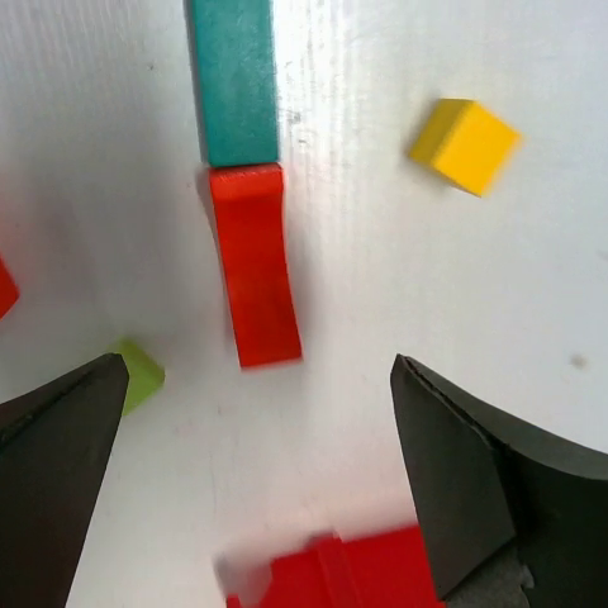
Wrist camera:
- From the camera's view, does putting your hand on the right side of the yellow cube at <465, 145> and pushing move the yellow cube at <465, 145> toward the teal bar?
1) yes
2) no
- 1
- The gripper is over the lime-green block at <147, 376> and must go to the yellow cube at <465, 145>. Which way across the image should it move, left or right?
1) right
2) left
- 1
